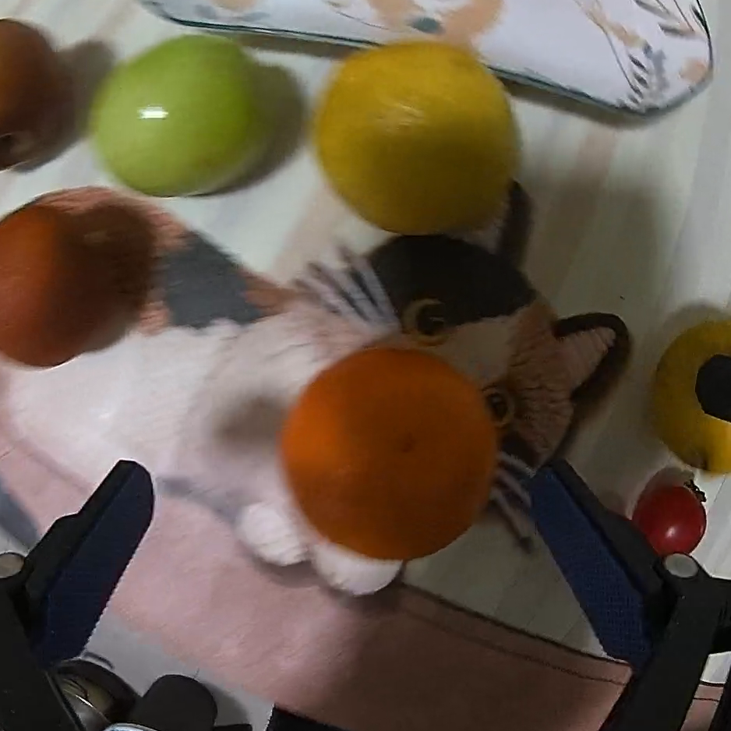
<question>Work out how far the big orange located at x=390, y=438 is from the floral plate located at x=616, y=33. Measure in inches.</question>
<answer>8.2 inches</answer>
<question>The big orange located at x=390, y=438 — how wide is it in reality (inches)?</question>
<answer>2.3 inches</answer>
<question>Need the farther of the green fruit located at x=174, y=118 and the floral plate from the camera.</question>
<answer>the floral plate</answer>
